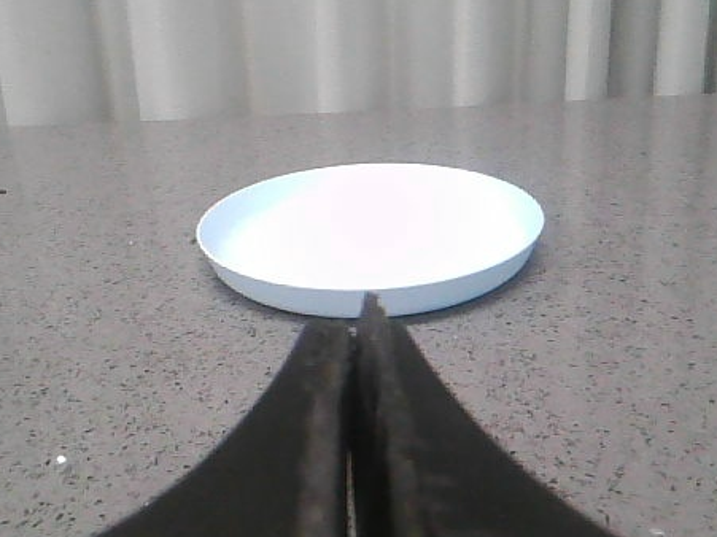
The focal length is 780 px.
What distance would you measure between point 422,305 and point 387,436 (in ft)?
0.855

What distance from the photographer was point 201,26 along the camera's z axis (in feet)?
2.346

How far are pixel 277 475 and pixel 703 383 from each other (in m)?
0.260

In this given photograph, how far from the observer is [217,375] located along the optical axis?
318 mm

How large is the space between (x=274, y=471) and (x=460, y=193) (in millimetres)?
407

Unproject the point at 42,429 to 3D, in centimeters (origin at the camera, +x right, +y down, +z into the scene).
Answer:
(-11.5, 5.8, 29.1)

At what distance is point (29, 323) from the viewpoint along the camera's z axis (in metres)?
0.367

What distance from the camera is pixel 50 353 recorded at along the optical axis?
13.46 inches

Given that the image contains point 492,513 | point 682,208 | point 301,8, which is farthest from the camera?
point 301,8

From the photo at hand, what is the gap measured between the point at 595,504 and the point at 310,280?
190mm

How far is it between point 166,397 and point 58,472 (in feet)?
0.160

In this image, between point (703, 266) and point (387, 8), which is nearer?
point (703, 266)

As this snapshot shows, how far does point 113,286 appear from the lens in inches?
15.74

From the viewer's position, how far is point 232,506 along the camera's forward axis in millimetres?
71

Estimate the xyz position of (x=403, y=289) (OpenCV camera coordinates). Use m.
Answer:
(0.019, 0.009, 0.339)

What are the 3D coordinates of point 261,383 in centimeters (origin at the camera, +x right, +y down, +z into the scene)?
(-3.8, 4.5, 31.2)

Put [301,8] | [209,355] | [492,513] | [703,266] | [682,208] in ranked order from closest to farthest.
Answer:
[492,513]
[209,355]
[703,266]
[682,208]
[301,8]

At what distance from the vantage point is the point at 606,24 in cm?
71.4

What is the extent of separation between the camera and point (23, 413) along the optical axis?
30.2cm

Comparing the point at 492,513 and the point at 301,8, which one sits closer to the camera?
the point at 492,513

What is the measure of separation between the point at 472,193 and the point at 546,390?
0.193 metres

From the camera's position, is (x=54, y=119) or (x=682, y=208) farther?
(x=54, y=119)

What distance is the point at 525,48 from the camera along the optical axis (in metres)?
0.733
